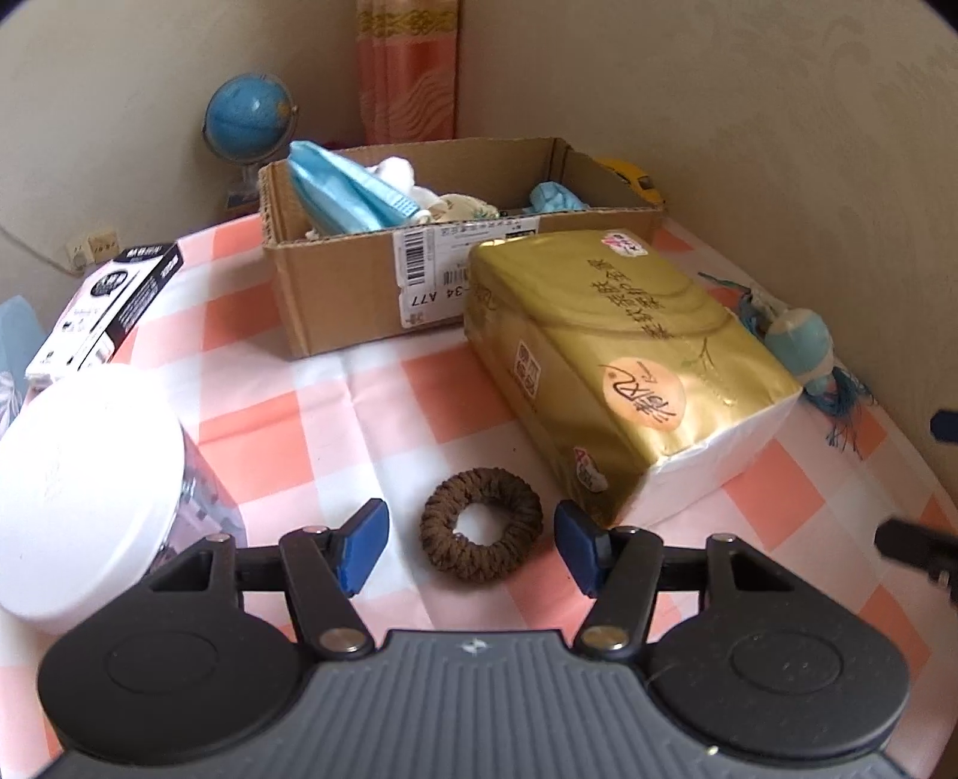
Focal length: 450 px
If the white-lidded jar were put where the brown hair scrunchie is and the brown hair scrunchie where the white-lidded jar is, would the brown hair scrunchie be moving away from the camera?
no
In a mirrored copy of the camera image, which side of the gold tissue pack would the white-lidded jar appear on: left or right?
right
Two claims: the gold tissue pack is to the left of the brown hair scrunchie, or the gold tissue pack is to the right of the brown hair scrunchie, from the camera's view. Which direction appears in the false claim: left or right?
left
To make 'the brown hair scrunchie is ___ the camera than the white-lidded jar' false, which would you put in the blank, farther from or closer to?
closer to
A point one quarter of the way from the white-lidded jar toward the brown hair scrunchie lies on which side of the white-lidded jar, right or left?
right
